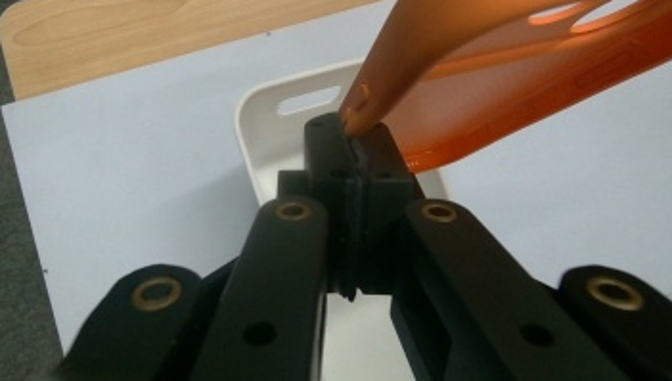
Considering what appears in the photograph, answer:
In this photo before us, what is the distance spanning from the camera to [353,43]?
0.329 meters

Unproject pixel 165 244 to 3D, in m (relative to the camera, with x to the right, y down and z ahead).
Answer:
(-0.117, 0.037, 0.279)

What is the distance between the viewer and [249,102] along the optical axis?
215 mm

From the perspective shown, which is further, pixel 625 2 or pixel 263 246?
pixel 625 2

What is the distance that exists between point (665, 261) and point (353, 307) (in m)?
0.247

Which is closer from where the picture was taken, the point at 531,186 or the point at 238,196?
the point at 238,196

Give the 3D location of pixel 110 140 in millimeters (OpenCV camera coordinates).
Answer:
(-161, -36, 287)

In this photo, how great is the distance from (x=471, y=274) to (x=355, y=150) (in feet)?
0.158

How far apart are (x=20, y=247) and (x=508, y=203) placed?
0.985m

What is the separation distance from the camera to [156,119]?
0.968ft

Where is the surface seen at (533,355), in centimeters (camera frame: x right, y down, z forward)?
(2.4, 2.0, 5.2)

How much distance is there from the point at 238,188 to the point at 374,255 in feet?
0.711

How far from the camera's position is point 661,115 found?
35.8 cm

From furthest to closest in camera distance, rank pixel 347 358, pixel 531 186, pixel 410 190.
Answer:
pixel 531 186 → pixel 347 358 → pixel 410 190

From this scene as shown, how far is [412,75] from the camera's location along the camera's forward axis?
0.085 m

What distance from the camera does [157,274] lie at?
0.066m

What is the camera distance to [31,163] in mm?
277

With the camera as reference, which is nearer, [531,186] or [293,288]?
[293,288]

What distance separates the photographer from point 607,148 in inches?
13.57

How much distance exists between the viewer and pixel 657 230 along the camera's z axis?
0.336 meters

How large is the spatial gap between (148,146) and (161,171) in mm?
21

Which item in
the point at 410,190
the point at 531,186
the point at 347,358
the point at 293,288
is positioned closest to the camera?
the point at 293,288
